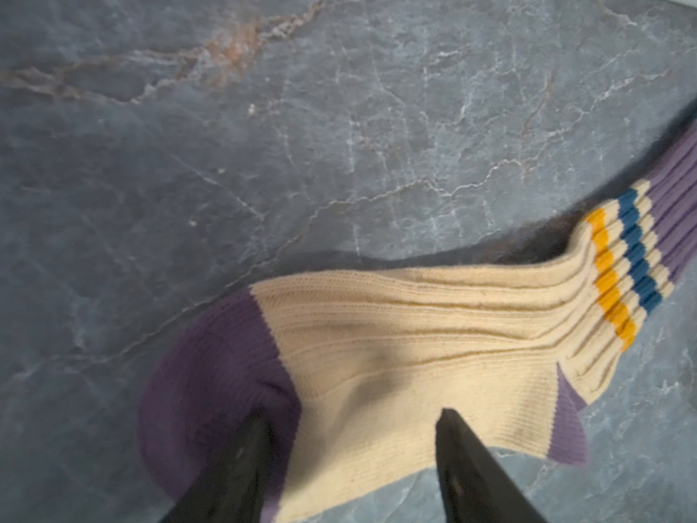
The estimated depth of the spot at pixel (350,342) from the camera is 10.2 cm.
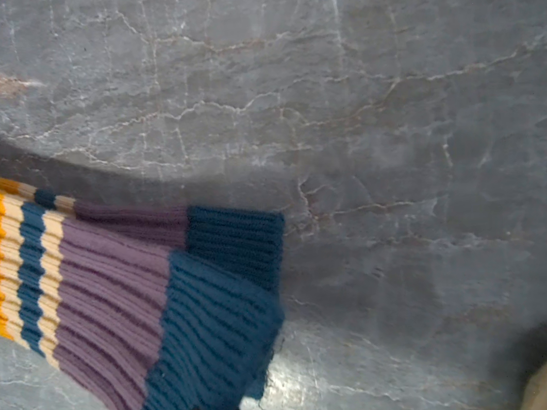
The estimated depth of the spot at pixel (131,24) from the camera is 14.7 cm.
